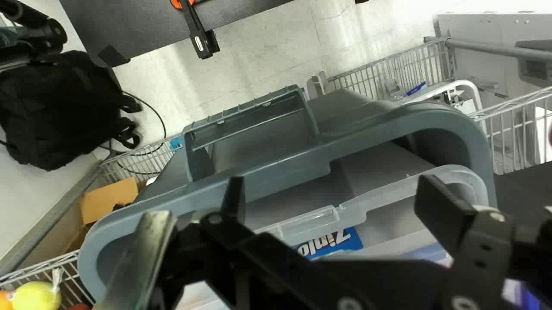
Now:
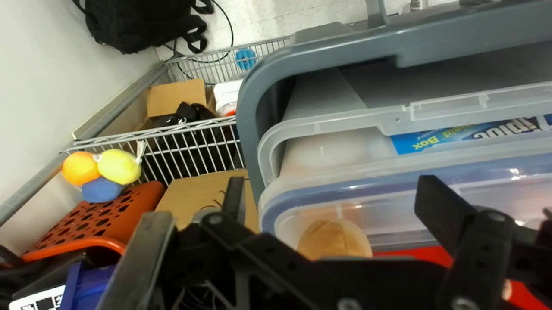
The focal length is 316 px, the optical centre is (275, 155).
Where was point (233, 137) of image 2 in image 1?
hidden
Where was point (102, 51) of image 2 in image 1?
[28, 171]
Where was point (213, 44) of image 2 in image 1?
[147, 136]
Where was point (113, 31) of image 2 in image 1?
[34, 153]
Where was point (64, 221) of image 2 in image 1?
out of view
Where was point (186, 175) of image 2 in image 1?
hidden
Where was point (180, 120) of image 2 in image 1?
hidden
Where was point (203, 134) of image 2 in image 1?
hidden
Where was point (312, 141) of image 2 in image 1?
hidden
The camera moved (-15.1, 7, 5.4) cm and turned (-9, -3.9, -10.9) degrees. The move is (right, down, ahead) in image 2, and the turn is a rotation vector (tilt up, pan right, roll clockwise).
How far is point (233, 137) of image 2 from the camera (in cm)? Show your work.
Same point in image 1: hidden, so can't triangulate
Estimated depth ~ 61.8 cm
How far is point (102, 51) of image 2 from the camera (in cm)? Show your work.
Same point in image 1: (28, 171)
Lens distortion: small
Corrected for the turn = (28, 171) rotated by (9, 3.9, 10.9) degrees = (63, 78)
Shift in x = 63 - 102 = -39 px
Pixels from centre = 63 - 275 = -212 px
Depth = (focal length * move right - pixels from centre * move ahead) / shift = (316 * (-15.1) - (-212) * 5.4) / (-39) = (-4771.6 - (-1144.8)) / (-39) = -3626.8 / (-39) = 93.0 cm
